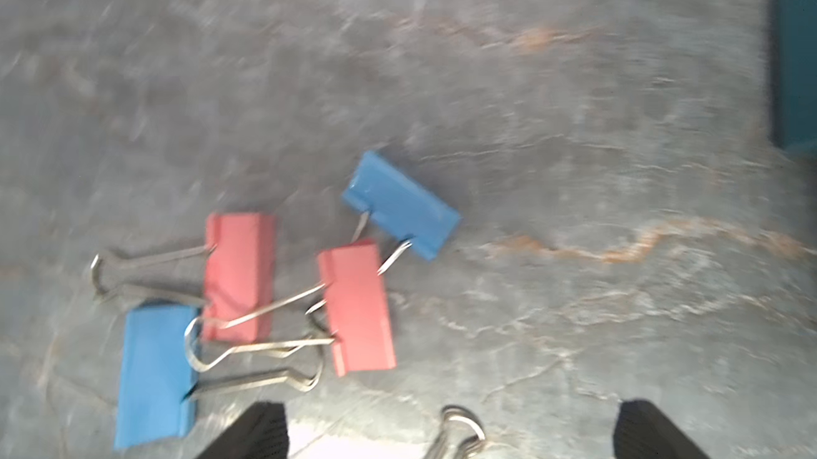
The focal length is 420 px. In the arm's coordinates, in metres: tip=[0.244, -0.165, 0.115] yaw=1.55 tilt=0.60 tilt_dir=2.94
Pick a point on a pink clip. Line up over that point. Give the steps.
Pink clip: at (357, 301)
Where the gripper would land: (415, 326)
Offset right in the image ≈ -0.025 m
Offset up in the image ≈ 0.014 m
Image right, in the arm's axes = (cos(yaw), sin(yaw)) = (cos(1.55), sin(1.55)) = (0.021, 1.000)
Image up, in the arm's axes = (-sin(yaw), cos(yaw)) = (-1.000, 0.021)
Move = offset right * image right + offset up * image up = -0.025 * (0.021, 1.000) + 0.014 * (-1.000, 0.021) = (-0.015, -0.025) m
Goal = tip + move = (0.244, -0.165) + (-0.015, -0.025) = (0.229, -0.190) m
Distance to move = sqrt((-0.015)^2 + (-0.025)^2) = 0.029 m
Lined up before moving (within 0.02 m)? 0.029 >= 0.02, so no
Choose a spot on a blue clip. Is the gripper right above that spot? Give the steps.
Blue clip: at (382, 194)
Where the gripper would land: (415, 326)
Offset right in the image ≈ -0.016 m
Offset up in the image ≈ 0.058 m
Image right, in the arm's axes = (cos(yaw), sin(yaw)) = (cos(1.55), sin(1.55)) = (0.021, 1.000)
Image up, in the arm's axes = (-sin(yaw), cos(yaw)) = (-1.000, 0.021)
Move = offset right * image right + offset up * image up = -0.016 * (0.021, 1.000) + 0.058 * (-1.000, 0.021) = (-0.058, -0.015) m
Goal = tip + move = (0.244, -0.165) + (-0.058, -0.015) = (0.186, -0.180) m
Distance to move = sqrt((-0.058)^2 + (-0.015)^2) = 0.060 m
Lined up (within 0.02 m)? 0.060 >= 0.02, so no
